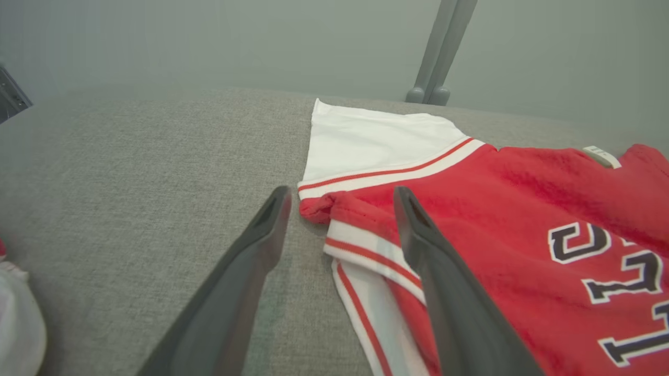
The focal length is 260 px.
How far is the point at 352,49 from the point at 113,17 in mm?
482

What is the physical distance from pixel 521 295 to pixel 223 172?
19.3cm

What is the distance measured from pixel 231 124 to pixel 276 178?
82 millimetres

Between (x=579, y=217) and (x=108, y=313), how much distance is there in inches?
10.98

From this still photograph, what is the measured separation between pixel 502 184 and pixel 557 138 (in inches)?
6.28

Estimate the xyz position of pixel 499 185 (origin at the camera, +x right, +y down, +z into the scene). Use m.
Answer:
(0.115, 0.003, 0.177)

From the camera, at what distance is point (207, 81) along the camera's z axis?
572 mm

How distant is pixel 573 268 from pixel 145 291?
231 mm

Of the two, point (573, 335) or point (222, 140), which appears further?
point (222, 140)

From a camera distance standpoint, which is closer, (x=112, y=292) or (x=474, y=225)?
(x=112, y=292)

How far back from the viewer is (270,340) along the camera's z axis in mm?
114

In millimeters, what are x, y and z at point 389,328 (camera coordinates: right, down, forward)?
(26, 71, 121)

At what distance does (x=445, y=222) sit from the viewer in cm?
15.4

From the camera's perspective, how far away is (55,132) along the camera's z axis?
207 millimetres

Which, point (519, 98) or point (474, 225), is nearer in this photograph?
point (474, 225)

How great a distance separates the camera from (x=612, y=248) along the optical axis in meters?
0.15

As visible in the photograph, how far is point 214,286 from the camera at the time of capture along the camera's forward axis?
63 millimetres

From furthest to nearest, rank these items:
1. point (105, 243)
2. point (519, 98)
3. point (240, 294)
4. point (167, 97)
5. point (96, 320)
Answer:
point (519, 98) → point (167, 97) → point (105, 243) → point (96, 320) → point (240, 294)

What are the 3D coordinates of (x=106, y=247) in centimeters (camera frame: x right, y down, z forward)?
(-12.6, 3.7, 13.6)

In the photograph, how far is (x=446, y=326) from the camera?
0.200ft

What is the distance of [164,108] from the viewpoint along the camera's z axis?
9.36 inches

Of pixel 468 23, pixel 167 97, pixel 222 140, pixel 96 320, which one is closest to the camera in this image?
pixel 96 320

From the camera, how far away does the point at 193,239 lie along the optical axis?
144 millimetres
